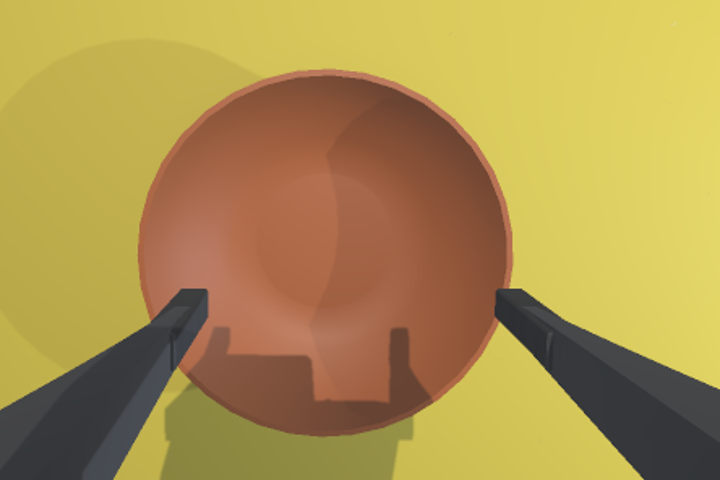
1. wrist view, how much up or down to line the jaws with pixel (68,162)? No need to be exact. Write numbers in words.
Up: three centimetres
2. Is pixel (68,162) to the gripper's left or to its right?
Left
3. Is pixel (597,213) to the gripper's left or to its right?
Right
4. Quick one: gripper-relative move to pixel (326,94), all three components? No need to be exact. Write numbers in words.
Left: one centimetre, then up: seven centimetres, then forward: ten centimetres
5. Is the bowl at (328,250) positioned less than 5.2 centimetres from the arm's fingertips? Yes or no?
No
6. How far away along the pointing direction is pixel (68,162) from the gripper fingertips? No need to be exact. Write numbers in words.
Thirteen centimetres
